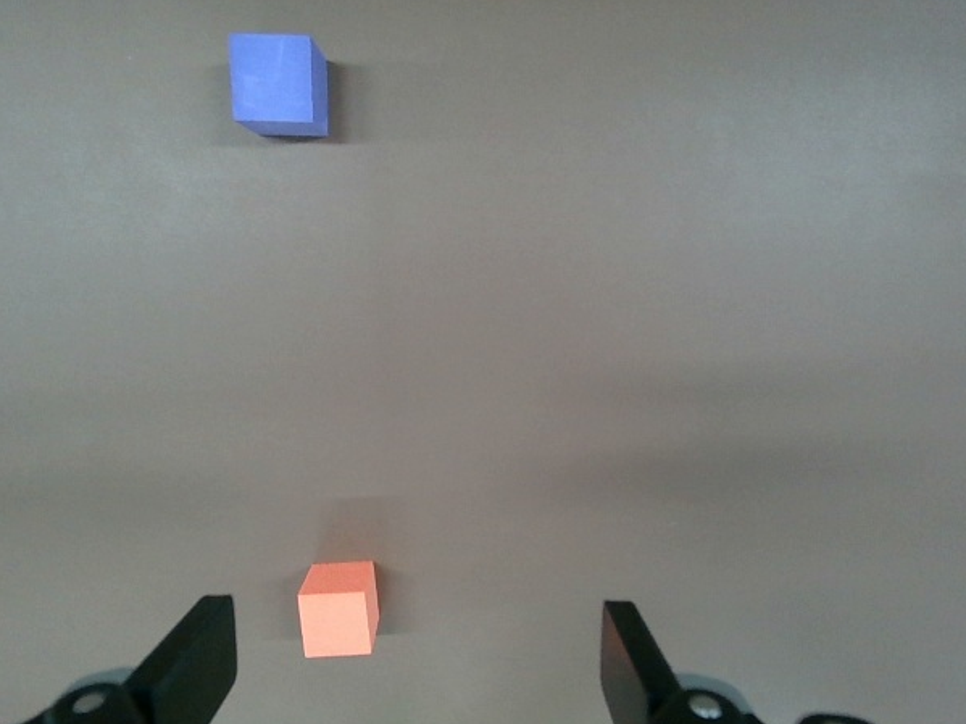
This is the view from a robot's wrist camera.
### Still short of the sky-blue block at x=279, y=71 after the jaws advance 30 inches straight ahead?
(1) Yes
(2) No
(2) No

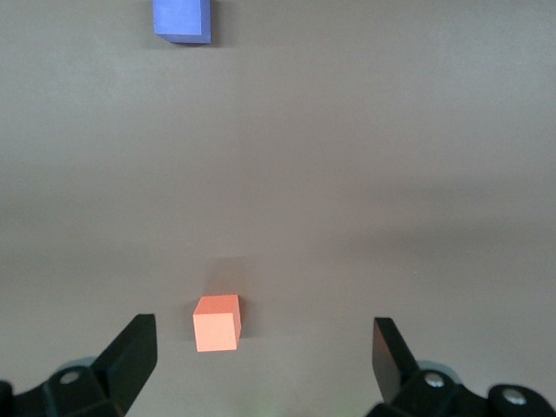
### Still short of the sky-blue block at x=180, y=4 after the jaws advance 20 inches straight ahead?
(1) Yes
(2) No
(2) No

